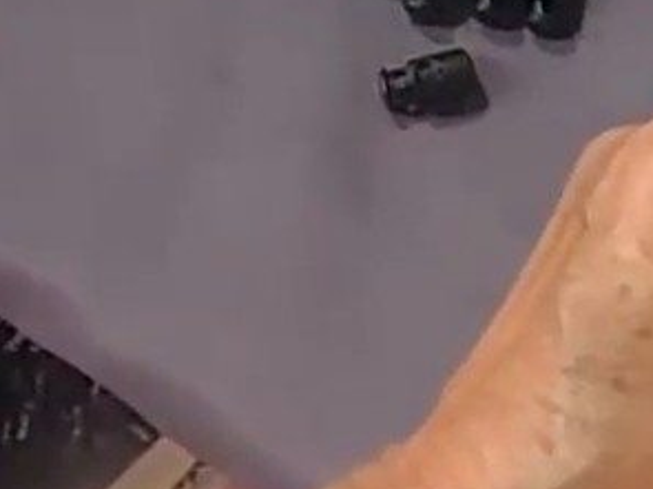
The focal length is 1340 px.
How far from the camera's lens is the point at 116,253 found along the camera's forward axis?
0.300m

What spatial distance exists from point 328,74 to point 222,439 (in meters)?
0.083

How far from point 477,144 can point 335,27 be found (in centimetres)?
4.2

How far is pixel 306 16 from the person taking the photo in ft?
1.000

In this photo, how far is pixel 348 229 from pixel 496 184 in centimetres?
3.4

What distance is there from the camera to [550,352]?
218 mm

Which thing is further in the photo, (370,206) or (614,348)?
(370,206)

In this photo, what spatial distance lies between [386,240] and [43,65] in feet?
0.294

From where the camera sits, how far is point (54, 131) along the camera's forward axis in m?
0.309

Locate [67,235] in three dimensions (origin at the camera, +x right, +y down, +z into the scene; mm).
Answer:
(-56, -2, 303)

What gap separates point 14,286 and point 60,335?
0.016 meters

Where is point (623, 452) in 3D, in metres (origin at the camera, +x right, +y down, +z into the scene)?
(0.047, 0.033, 0.208)

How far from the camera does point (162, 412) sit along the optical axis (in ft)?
0.961

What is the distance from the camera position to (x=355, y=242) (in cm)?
29.2

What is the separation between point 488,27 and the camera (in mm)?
300

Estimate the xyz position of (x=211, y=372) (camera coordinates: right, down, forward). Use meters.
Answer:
(-0.024, 0.027, 0.289)

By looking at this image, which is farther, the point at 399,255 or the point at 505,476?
the point at 399,255

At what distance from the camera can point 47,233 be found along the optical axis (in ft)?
0.997

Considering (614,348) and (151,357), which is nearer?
(614,348)

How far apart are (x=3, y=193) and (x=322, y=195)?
7.1cm

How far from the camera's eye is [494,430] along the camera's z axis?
22.0 centimetres
